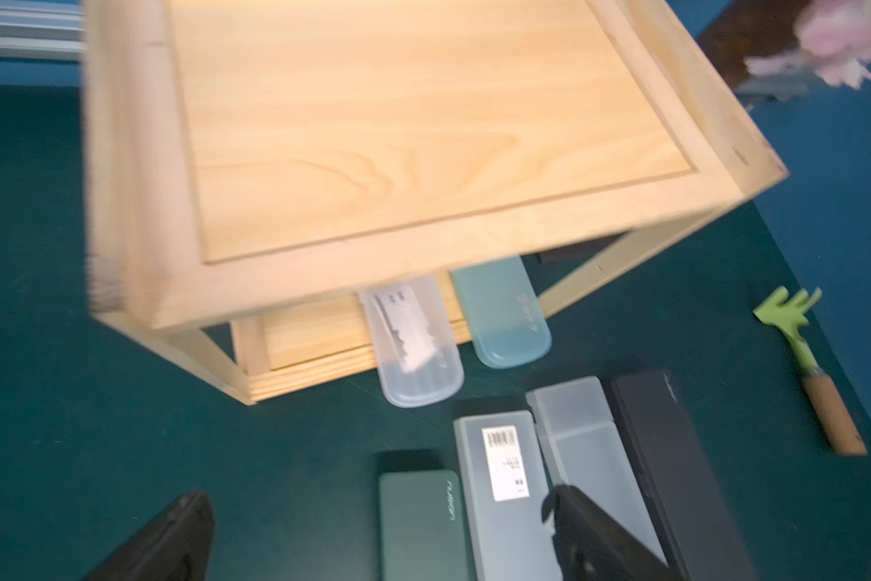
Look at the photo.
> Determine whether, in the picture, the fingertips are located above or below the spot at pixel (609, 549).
above
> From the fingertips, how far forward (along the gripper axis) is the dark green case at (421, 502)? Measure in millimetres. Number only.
118
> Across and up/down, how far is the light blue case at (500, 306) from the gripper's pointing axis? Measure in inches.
4 right, 3 down
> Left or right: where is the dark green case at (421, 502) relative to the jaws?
right
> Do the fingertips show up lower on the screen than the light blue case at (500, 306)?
yep
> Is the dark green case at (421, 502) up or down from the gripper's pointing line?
down
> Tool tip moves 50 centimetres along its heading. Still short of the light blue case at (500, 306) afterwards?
nope
